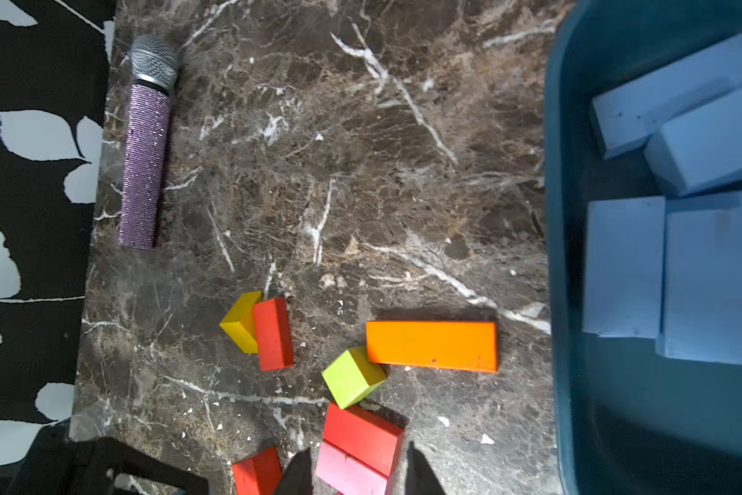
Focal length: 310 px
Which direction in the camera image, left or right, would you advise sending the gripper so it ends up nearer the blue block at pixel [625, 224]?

right

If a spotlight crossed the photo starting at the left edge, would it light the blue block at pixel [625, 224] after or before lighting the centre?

after

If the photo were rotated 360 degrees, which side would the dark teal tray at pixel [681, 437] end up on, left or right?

right

